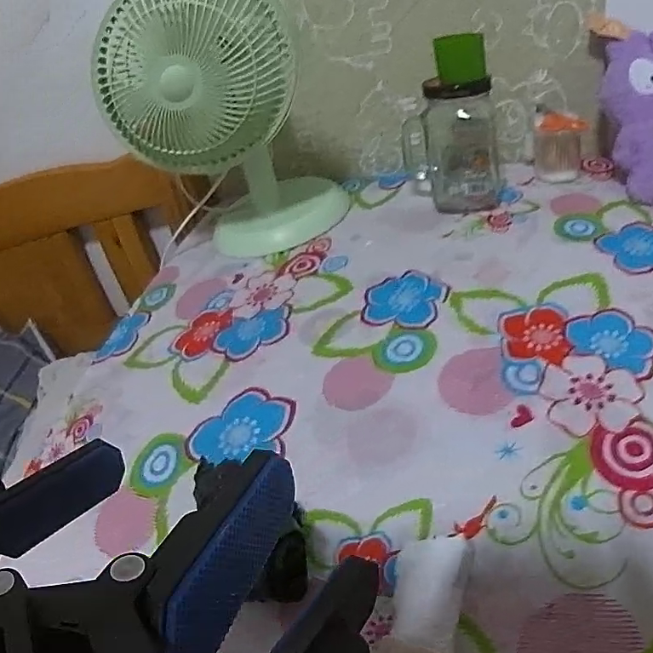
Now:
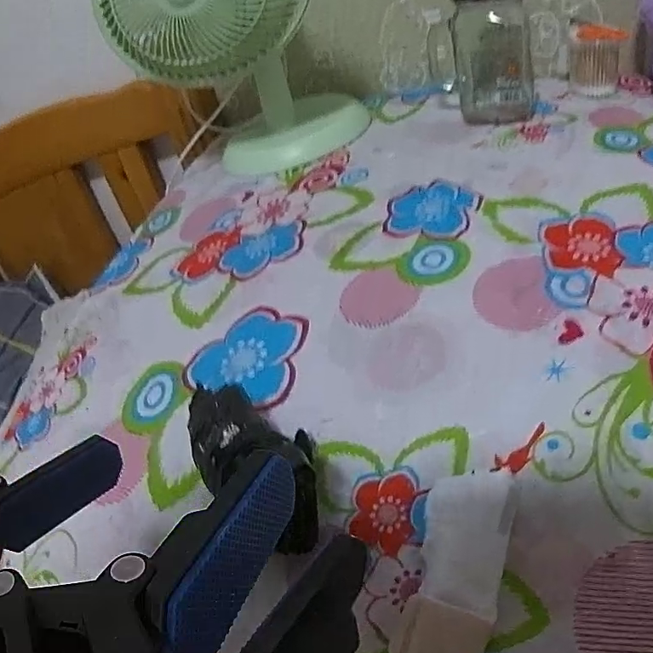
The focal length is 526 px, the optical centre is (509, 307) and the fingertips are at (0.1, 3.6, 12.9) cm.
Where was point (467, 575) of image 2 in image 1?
[430, 620]
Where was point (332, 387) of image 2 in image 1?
[317, 462]
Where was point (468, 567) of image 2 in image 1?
[431, 614]
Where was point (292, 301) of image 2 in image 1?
[280, 383]
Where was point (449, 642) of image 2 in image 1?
out of view
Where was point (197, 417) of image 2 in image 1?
[201, 487]
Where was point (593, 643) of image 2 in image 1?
out of view
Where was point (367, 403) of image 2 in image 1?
[347, 476]
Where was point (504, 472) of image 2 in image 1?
[461, 537]
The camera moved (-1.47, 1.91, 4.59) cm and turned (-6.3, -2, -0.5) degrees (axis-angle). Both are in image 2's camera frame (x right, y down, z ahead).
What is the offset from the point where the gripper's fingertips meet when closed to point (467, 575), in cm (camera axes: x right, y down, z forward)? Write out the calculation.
Match in image 1: (430, 620)
Lens distortion: too large to triangulate
Depth by eye: about 17.8 cm
Right of the camera: about -1.5 cm
Down from the camera: about 10.0 cm
From the fingertips = (right, down, depth) - fingertips = (-1.5, 10.0, 17.8) - (0.1, 3.6, 12.9) = (-1.6, 6.4, 4.9) cm
If I closed now, would that point be between the fingertips? no
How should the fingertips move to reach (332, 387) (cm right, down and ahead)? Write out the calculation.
Match in image 1: (317, 462)
Lens distortion: too large to triangulate
Depth by eye: about 27.0 cm
Right of the camera: about -9.5 cm
Down from the camera: about 4.3 cm
From the fingertips = (right, down, depth) - fingertips = (-9.5, 4.3, 27.0) - (0.1, 3.6, 12.9) = (-9.6, 0.7, 14.1) cm
If I closed now, would that point be between the fingertips? no
